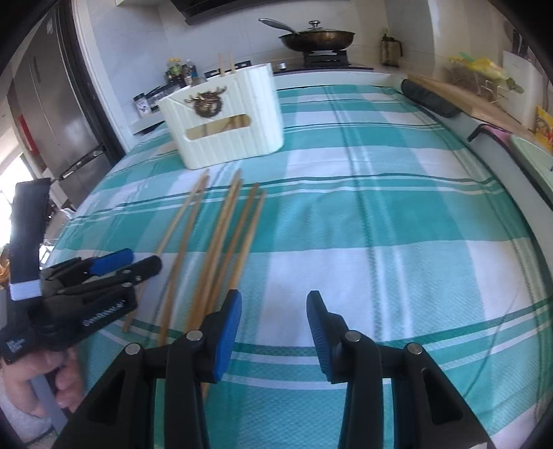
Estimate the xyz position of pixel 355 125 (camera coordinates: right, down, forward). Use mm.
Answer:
(139, -192, 303)

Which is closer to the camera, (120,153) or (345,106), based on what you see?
(345,106)

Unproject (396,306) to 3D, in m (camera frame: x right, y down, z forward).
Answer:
(0.083, 0.046, 0.121)

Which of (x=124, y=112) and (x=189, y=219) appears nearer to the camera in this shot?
(x=189, y=219)

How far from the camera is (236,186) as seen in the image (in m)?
0.236

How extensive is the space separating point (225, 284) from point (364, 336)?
11.4cm

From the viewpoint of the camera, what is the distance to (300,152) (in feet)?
0.876

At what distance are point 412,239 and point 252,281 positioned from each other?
135 mm

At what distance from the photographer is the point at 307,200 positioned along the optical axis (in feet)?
0.665

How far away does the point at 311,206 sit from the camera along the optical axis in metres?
0.196

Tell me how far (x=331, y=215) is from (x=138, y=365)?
0.178 meters

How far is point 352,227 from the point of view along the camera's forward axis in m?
0.171

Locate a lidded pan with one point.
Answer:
[316, 36]

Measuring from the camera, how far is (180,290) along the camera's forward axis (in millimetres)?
163

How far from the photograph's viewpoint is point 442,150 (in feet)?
0.715

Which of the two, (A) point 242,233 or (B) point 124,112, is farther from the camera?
(B) point 124,112

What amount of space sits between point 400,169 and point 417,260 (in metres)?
0.127

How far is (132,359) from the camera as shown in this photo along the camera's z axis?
0.055 meters
